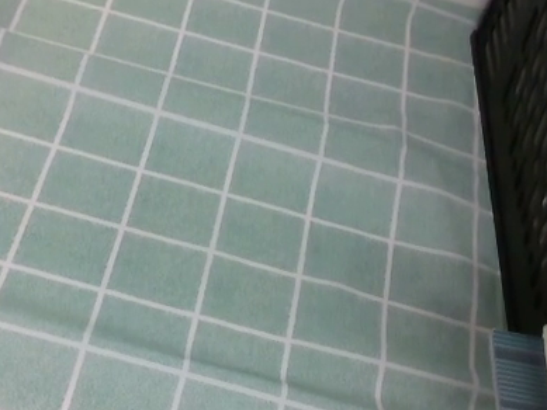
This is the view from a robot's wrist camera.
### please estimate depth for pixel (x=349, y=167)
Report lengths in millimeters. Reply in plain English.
From the lens, pixel (x=349, y=167) is about 510mm away.

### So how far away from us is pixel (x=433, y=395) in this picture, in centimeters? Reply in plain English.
Pixel (x=433, y=395) appears at a camera distance of 43.2cm.

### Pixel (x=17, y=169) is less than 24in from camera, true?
yes

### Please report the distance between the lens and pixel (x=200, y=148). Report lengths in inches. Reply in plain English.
From the lens, pixel (x=200, y=148) is about 19.4in away.

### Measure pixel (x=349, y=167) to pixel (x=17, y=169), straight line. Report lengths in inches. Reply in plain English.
The distance separating pixel (x=349, y=167) and pixel (x=17, y=169) is roughly 7.5in.

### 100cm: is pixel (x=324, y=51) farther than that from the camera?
no

